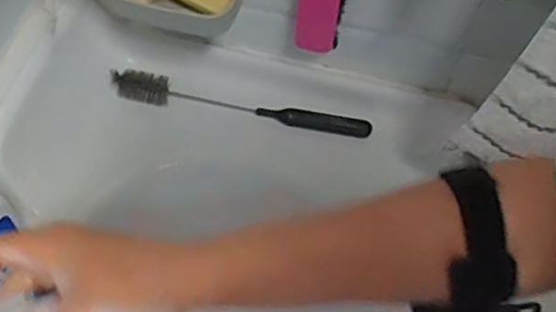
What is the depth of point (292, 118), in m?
0.745
